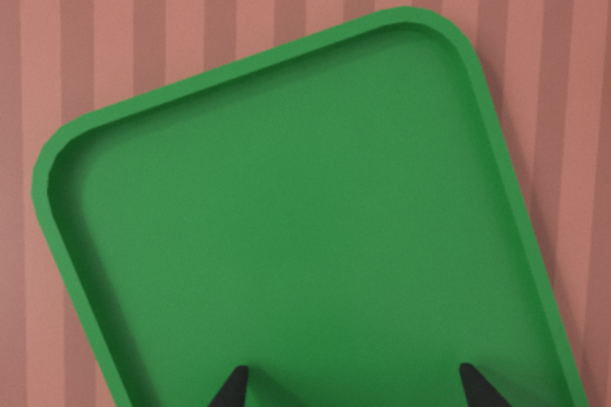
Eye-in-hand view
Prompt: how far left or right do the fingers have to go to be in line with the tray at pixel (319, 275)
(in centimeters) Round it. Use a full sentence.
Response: For the fingers to line up with the tray at pixel (319, 275), the hand should shift 1 cm left.

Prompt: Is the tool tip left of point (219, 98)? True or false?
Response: false

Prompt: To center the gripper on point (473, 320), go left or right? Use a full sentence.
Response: Measured against the claw, point (473, 320) lies right.

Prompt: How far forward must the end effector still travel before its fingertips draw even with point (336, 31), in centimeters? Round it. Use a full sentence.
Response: Projected onto the approach axis, the distance from the fingertips to point (336, 31) comes to 4 cm.

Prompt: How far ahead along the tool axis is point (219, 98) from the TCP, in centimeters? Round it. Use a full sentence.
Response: Along the tool axis, point (219, 98) sits beyond the tool tip by 4 cm.

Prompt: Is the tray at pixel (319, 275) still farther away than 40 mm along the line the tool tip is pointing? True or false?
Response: false

